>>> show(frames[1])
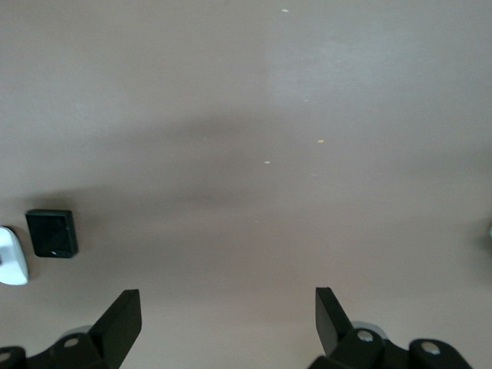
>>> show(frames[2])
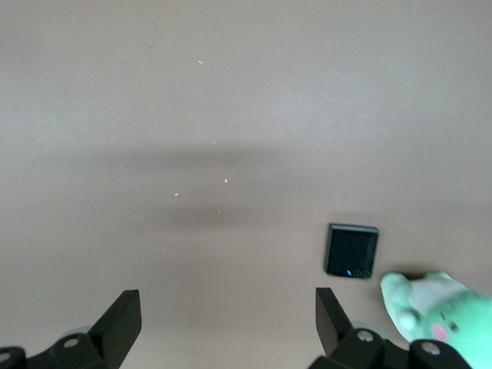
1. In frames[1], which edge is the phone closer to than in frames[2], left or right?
Left.
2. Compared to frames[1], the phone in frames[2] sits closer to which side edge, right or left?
Right.
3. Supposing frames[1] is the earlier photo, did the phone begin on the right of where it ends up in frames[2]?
No.
